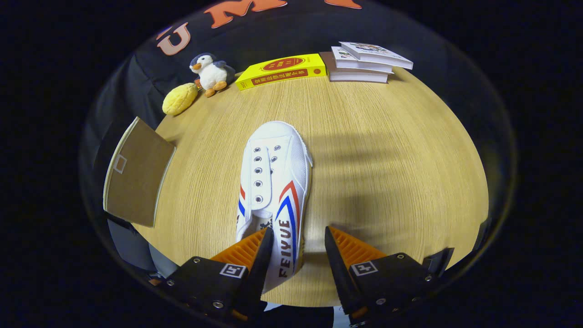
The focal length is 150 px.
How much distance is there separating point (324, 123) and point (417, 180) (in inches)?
7.51

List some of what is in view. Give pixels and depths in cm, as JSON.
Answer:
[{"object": "small square tag", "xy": [233, 270], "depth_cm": 6.2}, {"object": "shoe", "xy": [273, 181], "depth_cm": 16.2}]

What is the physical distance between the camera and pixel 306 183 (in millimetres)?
163

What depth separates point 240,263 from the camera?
0.079 metres

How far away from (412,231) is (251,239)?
20.2 centimetres

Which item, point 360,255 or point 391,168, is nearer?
point 360,255

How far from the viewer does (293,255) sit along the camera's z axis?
12.2 centimetres

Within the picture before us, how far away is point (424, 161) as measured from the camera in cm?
17.9

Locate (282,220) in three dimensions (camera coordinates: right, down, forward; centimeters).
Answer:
(-1.3, 5.6, 13.7)

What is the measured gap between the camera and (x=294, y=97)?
0.305 meters

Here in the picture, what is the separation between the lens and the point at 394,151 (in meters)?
0.200

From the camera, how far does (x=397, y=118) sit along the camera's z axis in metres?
0.227

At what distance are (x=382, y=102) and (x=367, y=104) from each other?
0.040 m

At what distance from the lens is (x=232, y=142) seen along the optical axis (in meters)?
0.275

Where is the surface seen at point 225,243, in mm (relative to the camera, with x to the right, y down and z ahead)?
(-108, 128, 183)

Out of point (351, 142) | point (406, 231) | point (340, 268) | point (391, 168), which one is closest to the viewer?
point (340, 268)

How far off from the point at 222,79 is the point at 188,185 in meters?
0.438

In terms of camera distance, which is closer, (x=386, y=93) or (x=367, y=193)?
(x=367, y=193)
